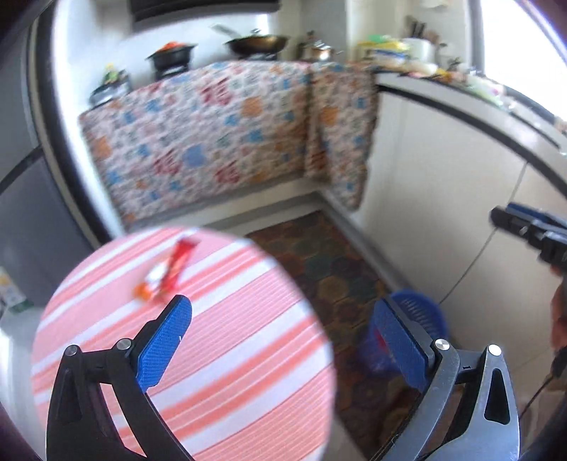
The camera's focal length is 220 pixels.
> Point x=233, y=290 — depth in metres? Just the number.
0.379
> Which has the lower depth value, point x=121, y=270 or the striped table seen at x=212, y=354?
striped table seen at x=212, y=354
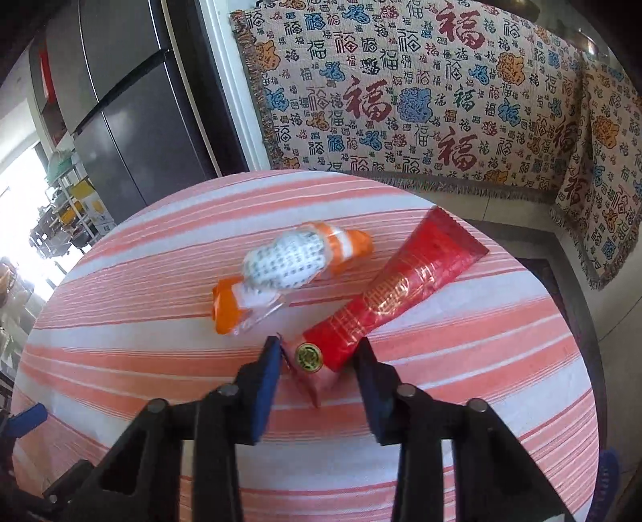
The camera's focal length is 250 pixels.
> Point x=112, y=199 — depth in metres? Just the number.
0.913
> Which has the lower depth value, point x=393, y=190 or the patterned sofa throw seen at x=421, y=100?
point x=393, y=190
